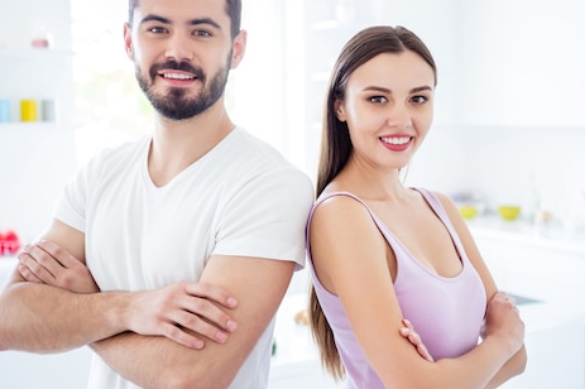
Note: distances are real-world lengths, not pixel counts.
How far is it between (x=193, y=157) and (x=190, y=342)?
37 cm

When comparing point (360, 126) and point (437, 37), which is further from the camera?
point (437, 37)

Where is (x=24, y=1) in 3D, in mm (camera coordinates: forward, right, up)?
(4177, -1402, 1009)

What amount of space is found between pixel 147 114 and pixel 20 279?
3.46 metres

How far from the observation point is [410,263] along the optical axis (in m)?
1.44

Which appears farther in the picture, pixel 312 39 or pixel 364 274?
pixel 312 39

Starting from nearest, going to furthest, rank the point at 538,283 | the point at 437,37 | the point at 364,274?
1. the point at 364,274
2. the point at 538,283
3. the point at 437,37

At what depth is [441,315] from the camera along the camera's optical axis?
4.76ft

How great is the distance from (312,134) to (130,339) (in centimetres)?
383

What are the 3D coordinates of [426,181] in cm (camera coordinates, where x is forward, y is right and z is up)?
(559, 95, 9)

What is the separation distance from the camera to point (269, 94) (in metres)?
5.37

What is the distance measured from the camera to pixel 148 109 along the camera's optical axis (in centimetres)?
498

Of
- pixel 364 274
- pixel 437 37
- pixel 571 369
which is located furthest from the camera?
pixel 437 37

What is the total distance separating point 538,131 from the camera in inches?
201

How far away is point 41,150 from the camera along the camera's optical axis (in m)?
4.27

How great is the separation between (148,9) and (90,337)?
62cm

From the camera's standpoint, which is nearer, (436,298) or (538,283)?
(436,298)

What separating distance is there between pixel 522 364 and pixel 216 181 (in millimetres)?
766

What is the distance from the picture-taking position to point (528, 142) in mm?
5183

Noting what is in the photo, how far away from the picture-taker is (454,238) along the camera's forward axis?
161 centimetres

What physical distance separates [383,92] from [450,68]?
3917mm

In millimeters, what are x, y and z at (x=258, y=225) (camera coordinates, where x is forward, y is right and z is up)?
(1405, -60, -55)

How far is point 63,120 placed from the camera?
429 cm
